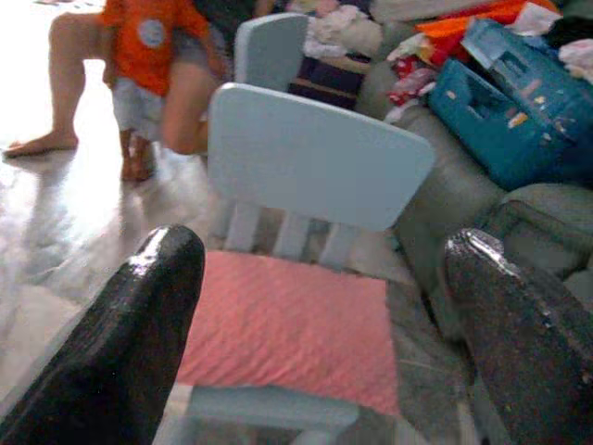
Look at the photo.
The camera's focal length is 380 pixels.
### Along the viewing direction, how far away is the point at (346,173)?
Approx. 613 mm

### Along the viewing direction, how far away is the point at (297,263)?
Approx. 684 mm

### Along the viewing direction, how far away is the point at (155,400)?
Approx. 73 mm

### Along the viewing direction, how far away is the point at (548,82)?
Approx. 915 mm

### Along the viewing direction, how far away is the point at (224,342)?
Approx. 540 mm

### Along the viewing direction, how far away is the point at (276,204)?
Approx. 636 mm

